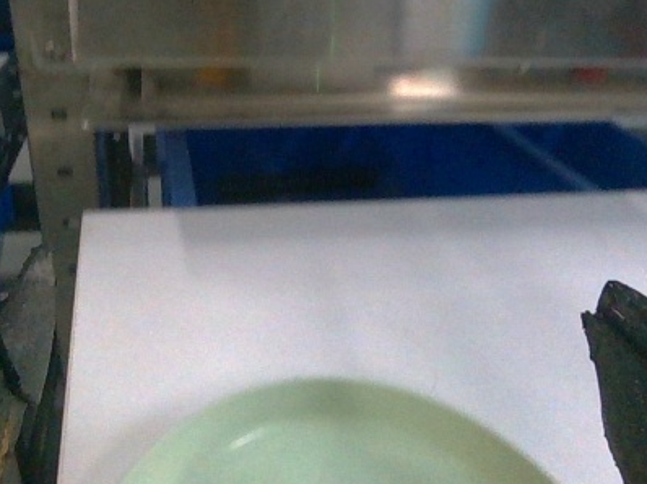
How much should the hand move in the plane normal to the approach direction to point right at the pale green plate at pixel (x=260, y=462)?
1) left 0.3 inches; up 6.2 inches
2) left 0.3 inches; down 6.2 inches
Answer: 2
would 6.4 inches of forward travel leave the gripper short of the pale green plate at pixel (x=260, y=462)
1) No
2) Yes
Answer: 1
